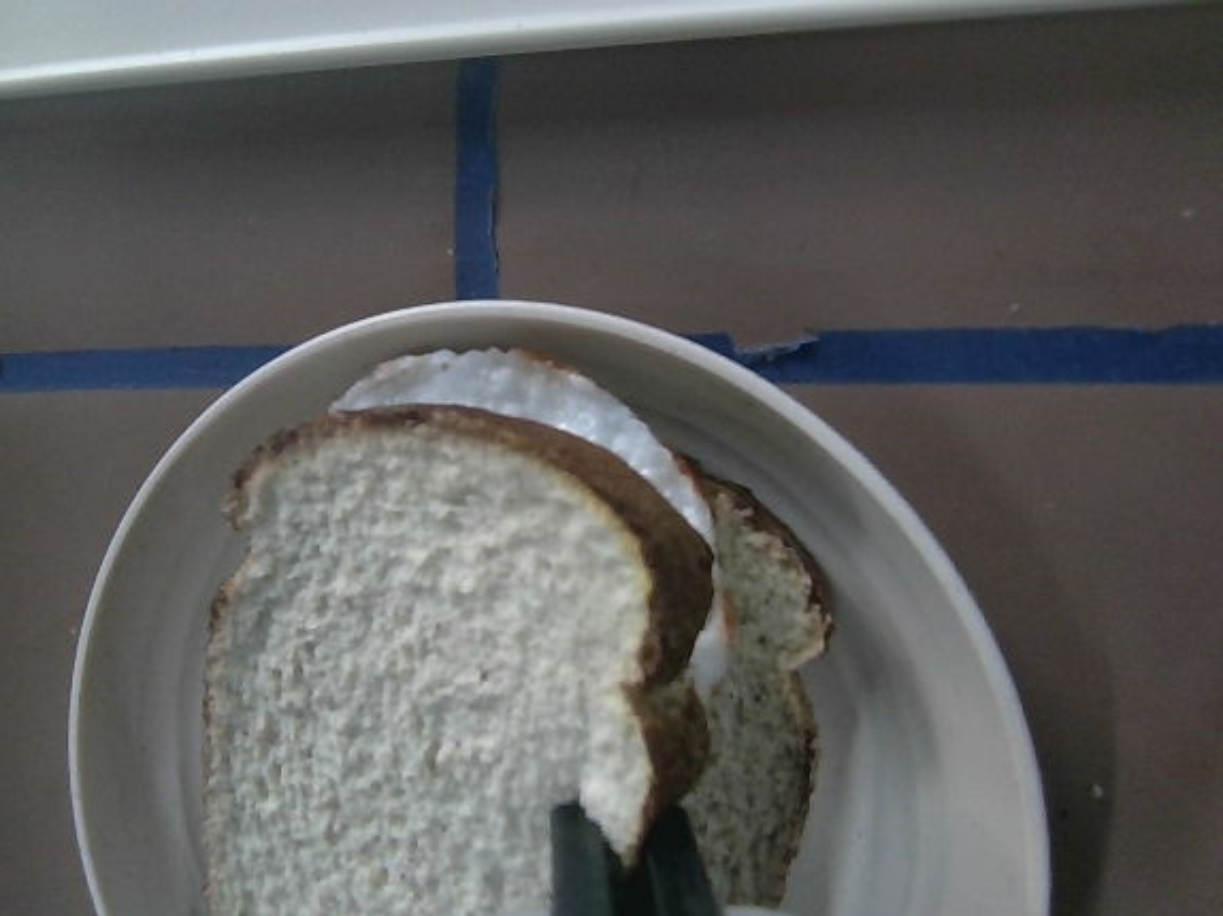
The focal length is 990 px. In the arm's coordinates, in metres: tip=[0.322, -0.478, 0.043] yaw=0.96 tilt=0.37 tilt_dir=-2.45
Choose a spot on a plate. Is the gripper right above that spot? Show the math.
Plate: at (927, 829)
Where the gripper would land: (681, 788)
Gap right in the image ~ 0.047 m
Gap up in the image ~ -0.001 m
Image right, in the arm's axes = (cos(yaw), sin(yaw)) = (cos(0.96), sin(0.96)) = (0.574, 0.819)
Image up, in the arm's axes = (-sin(yaw), cos(yaw)) = (-0.819, 0.574)
Move = gap right * image right + gap up * image up = 0.047 * (0.574, 0.819) + (-0.001) * (-0.819, 0.574) = (0.028, 0.038) m
Goal = tip + move = (0.322, -0.478) + (0.028, 0.038) = (0.350, -0.440) m
Distance to move = sqrt(0.028**2 + 0.038**2) = 0.047 m
Lined up (within 0.02 m)? 0.047 >= 0.02, so no
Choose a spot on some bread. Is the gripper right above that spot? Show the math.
Bread: at (459, 618)
Where the gripper would land: (681, 788)
Gap right in the image ~ -0.022 m
Gap up in the image ~ 0.041 m
Image right, in the arm's axes = (cos(yaw), sin(yaw)) = (cos(0.96), sin(0.96)) = (0.574, 0.819)
Image up, in the arm's axes = (-sin(yaw), cos(yaw)) = (-0.819, 0.574)
Move = gap right * image right + gap up * image up = -0.022 * (0.574, 0.819) + 0.041 * (-0.819, 0.574) = (-0.046, 0.006) m
Goal = tip + move = (0.322, -0.478) + (-0.046, 0.006) = (0.276, -0.472) m
Distance to move = sqrt((-0.046)**2 + 0.006**2) = 0.046 m
Lined up (within 0.02 m)? 0.046 >= 0.02, so no
